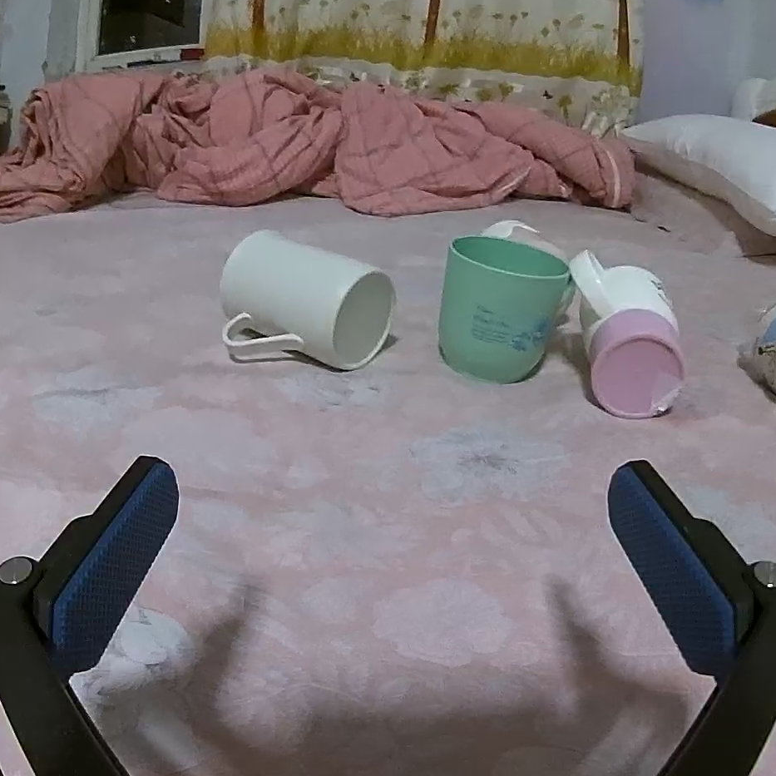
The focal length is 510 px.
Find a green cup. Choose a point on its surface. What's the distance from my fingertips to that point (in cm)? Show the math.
Where the fingertips would meet: pixel (388, 447), depth ~ 13.1 cm
Green cup: pixel (505, 289), depth ~ 32.7 cm
Ahead = object depth - fingertip depth = 32.7 - 13.1 = 19.6 cm
Right of the fingertips ~ 7.6 cm
Down from the fingertips ~ -5.1 cm
Distance = sqrt(ahead**2 + right**2 + down**2) = sqrt(19.6**2 + 7.6**2 + (-5.1)**2) = 21.6 cm
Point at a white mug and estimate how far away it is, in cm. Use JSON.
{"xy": [310, 300], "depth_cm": 33.2}
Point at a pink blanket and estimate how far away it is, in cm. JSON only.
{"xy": [259, 135], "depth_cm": 96.3}
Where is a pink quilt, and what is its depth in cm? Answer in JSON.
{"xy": [393, 623], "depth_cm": 15.0}
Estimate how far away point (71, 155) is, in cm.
83.5
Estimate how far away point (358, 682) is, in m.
0.126
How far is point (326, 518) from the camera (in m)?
0.205
